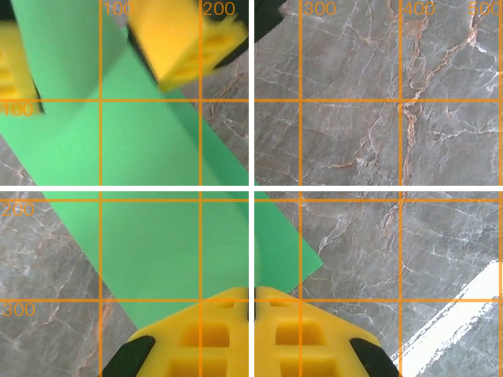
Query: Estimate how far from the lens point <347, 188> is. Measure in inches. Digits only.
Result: 5.9
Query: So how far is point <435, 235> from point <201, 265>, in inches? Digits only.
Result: 4.3
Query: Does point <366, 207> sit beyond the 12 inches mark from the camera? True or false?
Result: false
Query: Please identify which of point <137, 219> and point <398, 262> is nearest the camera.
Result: point <398, 262>
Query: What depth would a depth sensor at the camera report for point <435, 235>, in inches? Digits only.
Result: 5.5
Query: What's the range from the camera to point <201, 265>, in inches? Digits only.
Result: 6.0
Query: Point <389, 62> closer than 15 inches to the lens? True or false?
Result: true
